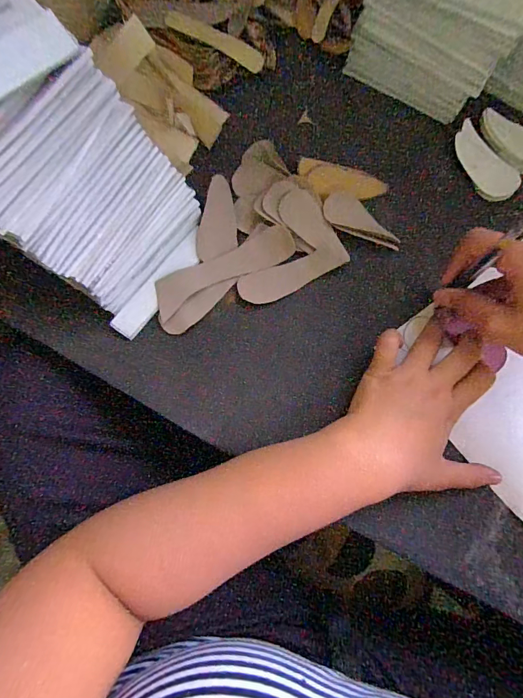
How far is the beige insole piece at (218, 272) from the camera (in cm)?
30.7
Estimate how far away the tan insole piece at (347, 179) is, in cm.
32.6
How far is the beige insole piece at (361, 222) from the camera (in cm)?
32.2
